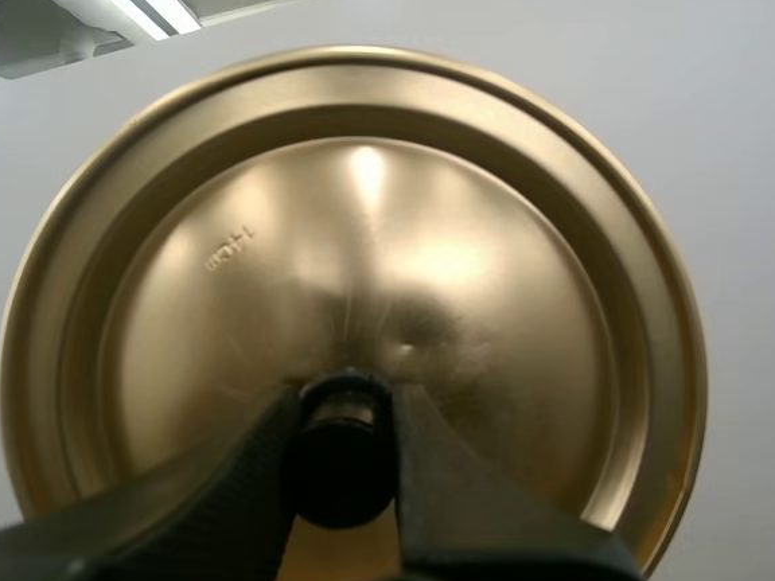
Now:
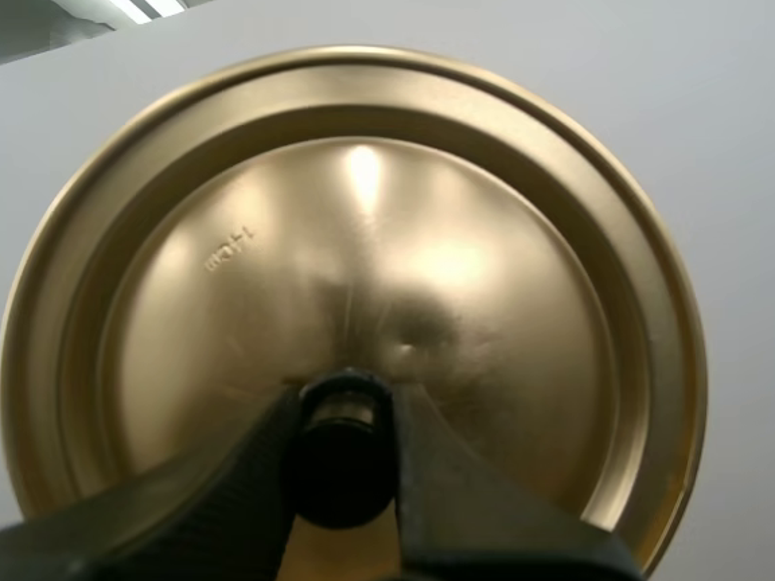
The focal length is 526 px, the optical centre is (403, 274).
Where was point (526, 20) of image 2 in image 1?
[533, 42]
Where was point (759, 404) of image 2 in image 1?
[755, 423]
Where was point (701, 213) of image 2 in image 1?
[700, 233]
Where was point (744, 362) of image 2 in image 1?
[741, 381]
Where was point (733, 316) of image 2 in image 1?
[731, 336]
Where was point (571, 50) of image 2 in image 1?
[575, 72]
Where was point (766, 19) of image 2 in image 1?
[765, 47]
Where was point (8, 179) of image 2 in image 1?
[23, 183]
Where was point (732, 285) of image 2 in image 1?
[730, 305]
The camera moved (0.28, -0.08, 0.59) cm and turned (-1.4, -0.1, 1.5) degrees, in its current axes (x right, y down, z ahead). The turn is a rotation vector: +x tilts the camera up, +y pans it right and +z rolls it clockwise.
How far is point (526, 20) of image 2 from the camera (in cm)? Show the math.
Same point in image 1: (533, 42)
Lens distortion: small
Corrected for the turn = (533, 42) rotated by (1.4, 0.1, -1.5) degrees = (529, 23)
Disparity in x = 529 − 526 = 3 px, too small to triangulate
Depth ≈ 31.5 cm
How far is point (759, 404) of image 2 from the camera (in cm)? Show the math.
Same point in image 1: (755, 423)
Lens distortion: small
Corrected for the turn = (755, 423) rotated by (1.4, 0.1, -1.5) degrees = (758, 400)
Disparity in y = 400 − 404 = -4 px, too small to triangulate
Depth ≈ 38.9 cm
